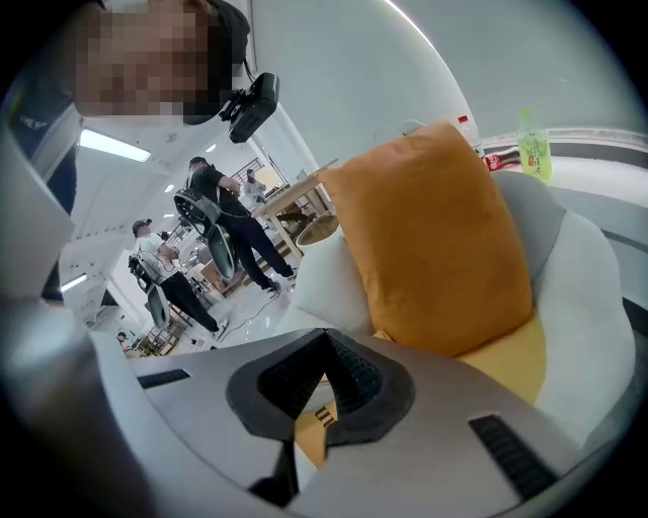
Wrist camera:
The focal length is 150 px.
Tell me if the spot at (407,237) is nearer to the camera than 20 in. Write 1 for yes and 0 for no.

1

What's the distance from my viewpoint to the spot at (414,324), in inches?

Approx. 9.8 in

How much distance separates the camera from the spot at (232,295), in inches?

Approx. 102.4 in

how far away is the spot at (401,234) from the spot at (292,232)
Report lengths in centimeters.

Approx. 153.0 cm

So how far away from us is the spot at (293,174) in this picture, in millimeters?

Approx. 2773 mm

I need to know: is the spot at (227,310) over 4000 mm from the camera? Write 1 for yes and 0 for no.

0

